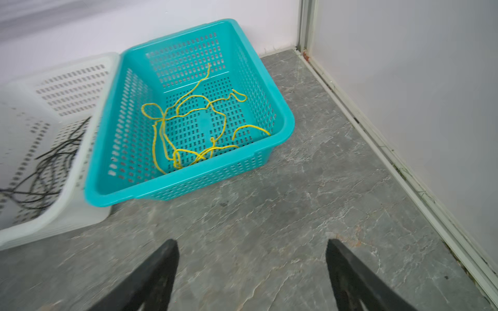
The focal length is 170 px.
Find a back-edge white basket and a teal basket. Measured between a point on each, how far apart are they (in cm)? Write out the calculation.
Back-edge white basket: pixel (49, 101), depth: about 40.2 cm
Teal basket: pixel (161, 69), depth: about 41.5 cm
Offset in the image plane: about 26.4 cm
Depth offset = 41.5 - 40.2 = 1.3 cm
Distance = sqrt(offset in the image plane^2 + depth offset^2) = sqrt(26.4^2 + 1.3^2) = 26.4 cm
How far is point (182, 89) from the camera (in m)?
0.446
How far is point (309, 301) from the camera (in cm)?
20.5
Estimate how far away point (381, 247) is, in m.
0.222
